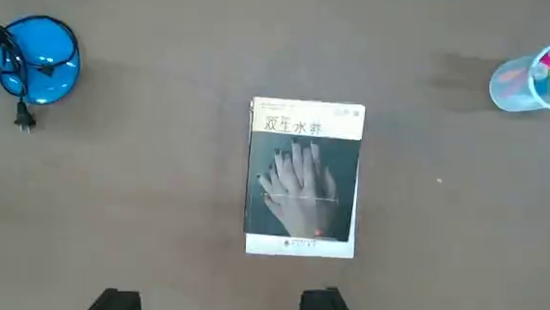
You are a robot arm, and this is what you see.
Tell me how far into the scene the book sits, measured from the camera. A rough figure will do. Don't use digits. Five hundred sixty-eight millimetres
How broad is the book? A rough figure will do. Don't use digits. One hundred sixty-eight millimetres
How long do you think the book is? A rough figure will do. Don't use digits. Two hundred forty-two millimetres
